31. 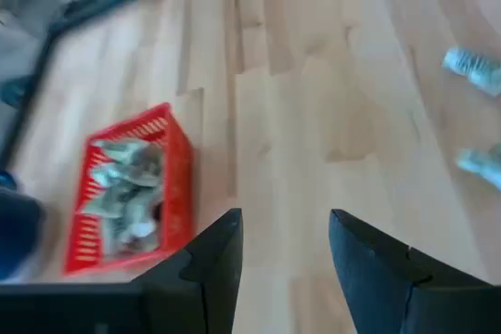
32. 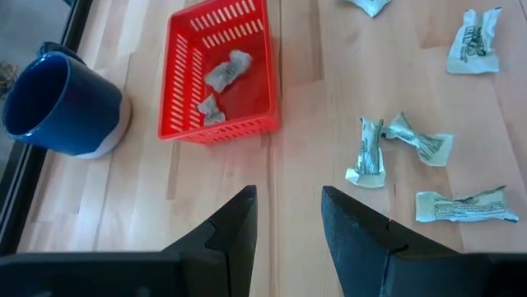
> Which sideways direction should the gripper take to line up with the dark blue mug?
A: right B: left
B: left
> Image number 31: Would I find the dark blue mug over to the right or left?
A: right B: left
B: left
